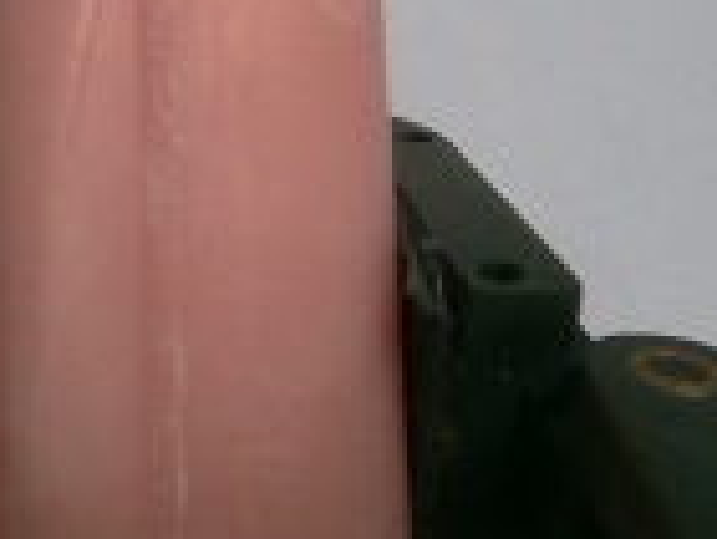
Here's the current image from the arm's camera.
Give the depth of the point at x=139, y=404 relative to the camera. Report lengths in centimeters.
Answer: Close to 6.6cm.
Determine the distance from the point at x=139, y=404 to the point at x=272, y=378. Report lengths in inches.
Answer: It comes to 0.3in.
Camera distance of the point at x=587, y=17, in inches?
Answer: Roughly 9.6in.
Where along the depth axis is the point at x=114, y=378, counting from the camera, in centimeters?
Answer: About 6.7cm from the camera.
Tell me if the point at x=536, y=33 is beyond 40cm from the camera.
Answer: no
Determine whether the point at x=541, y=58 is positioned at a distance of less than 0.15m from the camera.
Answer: no
